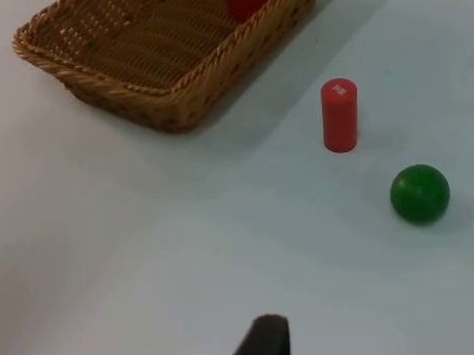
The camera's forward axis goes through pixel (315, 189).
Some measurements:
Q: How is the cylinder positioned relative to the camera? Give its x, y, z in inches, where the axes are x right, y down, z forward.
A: (0.7, -2.3, 19.6)
